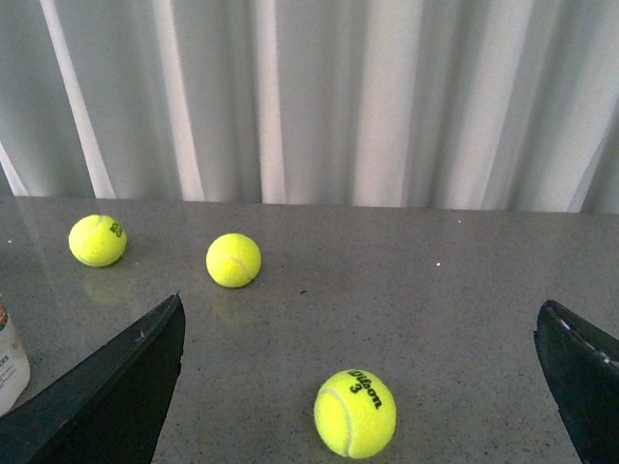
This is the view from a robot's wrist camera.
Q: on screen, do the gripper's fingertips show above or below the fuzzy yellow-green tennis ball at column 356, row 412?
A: above
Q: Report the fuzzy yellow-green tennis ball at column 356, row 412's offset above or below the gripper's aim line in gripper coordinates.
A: 22.3 cm down
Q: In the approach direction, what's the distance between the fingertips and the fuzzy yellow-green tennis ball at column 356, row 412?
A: 12.7 cm
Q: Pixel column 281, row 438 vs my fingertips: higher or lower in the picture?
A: lower
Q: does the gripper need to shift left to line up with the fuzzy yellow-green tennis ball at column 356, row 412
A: no
